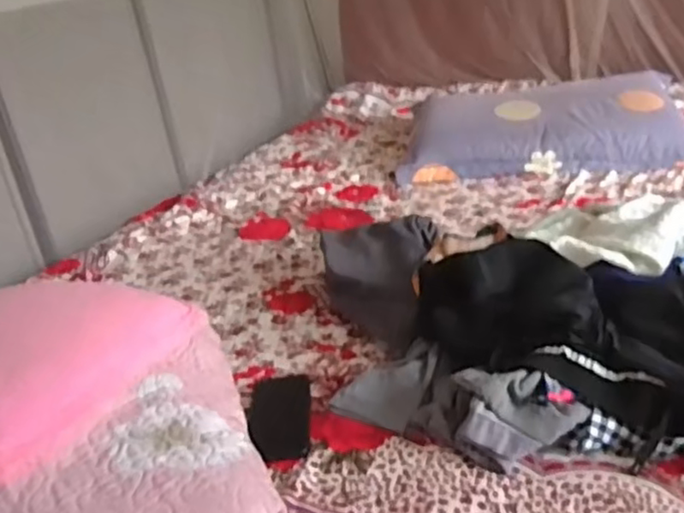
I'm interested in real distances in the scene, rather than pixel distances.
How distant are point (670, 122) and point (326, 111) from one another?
3.200 feet

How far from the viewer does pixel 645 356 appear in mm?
725

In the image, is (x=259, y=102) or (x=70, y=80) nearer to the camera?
(x=70, y=80)

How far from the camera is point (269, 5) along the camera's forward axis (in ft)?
6.869

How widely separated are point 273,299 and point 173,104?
41.58 inches

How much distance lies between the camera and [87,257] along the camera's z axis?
51.30 inches

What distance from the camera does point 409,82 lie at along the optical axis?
199.8 cm

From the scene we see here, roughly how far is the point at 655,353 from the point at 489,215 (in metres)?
0.632

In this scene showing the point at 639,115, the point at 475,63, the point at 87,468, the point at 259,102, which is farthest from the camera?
the point at 259,102

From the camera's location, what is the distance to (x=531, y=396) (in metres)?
0.727

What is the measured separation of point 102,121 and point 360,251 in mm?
1026

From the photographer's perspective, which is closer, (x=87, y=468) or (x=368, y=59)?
(x=87, y=468)

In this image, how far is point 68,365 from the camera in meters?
0.782

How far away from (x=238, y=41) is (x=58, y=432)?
1.612 m

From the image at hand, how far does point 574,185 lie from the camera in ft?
4.541

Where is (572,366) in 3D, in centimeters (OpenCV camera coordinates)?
(27.4, 13.1, 76.3)

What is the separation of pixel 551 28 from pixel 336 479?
4.987ft

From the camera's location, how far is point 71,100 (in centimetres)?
166.2

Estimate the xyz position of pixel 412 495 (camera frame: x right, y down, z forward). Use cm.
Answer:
(7.6, 25.9, 69.5)

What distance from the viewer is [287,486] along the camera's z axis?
72.0cm

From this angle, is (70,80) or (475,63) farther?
(475,63)

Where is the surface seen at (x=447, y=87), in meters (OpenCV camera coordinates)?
(0.322, -0.515, 1.978)

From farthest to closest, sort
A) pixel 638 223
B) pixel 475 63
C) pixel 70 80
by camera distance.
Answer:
pixel 475 63 → pixel 70 80 → pixel 638 223
